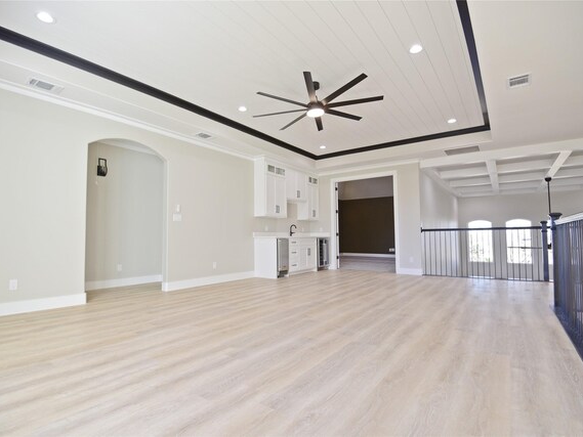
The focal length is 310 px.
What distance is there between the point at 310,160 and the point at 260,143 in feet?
6.93

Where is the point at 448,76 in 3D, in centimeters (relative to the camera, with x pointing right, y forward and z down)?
(200, 404, -183)

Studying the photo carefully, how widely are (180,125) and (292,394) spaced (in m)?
4.56

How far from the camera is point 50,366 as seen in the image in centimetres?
210

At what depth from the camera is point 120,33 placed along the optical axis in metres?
3.05

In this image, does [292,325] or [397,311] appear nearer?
[292,325]

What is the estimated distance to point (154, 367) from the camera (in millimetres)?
2106

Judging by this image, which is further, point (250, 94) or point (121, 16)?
point (250, 94)

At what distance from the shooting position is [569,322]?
3157mm

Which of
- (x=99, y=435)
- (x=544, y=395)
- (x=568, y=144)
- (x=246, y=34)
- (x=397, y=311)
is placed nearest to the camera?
(x=99, y=435)

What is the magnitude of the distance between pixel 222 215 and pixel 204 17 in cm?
387

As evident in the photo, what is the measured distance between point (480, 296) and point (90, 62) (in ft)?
20.3

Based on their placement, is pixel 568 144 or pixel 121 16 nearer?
pixel 121 16

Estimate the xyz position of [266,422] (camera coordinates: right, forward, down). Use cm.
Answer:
(-13, 151, 101)

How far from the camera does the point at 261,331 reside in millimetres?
2948

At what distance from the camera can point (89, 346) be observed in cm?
250

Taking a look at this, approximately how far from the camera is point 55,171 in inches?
154

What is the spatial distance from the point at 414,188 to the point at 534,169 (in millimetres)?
3200

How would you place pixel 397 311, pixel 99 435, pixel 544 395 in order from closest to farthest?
1. pixel 99 435
2. pixel 544 395
3. pixel 397 311

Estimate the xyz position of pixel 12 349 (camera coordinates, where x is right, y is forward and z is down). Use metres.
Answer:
(-2.30, 2.41, 1.08)

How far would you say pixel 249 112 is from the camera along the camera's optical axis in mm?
5113

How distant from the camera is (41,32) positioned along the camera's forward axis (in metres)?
2.99

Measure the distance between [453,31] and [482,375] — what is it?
3117 mm
